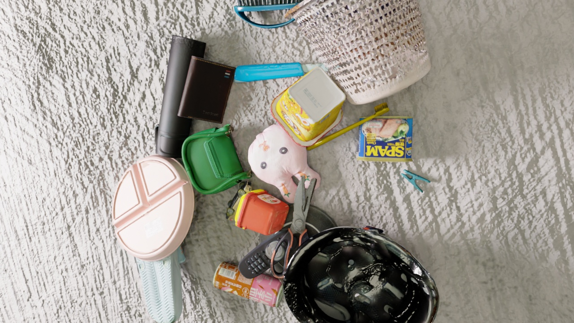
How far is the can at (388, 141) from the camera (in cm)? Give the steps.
Opposite edges: (358, 138), (412, 138)
Actual span ≈ 10.1 cm
Apparent span = 412 − 358 = 54 px
Focal length ≈ 410 px
Distance from the camera = focal length × actual span / apparent span = 410 × 10.1 / 54 = 76.7 cm
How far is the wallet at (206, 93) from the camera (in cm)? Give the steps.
Opposite edges: (213, 61), (199, 119)
Actual span ≈ 12.0 cm
Apparent span = √((213 − 199)² + (119 − 61)²) = 60 px
Distance from the camera = focal length × actual span / apparent span = 410 × 12.0 / 60 = 82.0 cm
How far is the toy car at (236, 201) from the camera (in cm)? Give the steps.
Opposite edges: (248, 180), (227, 218)
Actual span ≈ 9.2 cm
Apparent span = √((248 − 227)² + (218 − 180)²) = 43 px
Distance from the camera = focal length × actual span / apparent span = 410 × 9.2 / 43 = 87.7 cm
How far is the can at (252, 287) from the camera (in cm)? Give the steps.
Opposite edges: (214, 273), (282, 295)
Actual span ≈ 15.2 cm
Apparent span = √((282 − 214)² + (295 − 273)²) = 71 px
Distance from the camera = focal length × actual span / apparent span = 410 × 15.2 / 71 = 87.8 cm
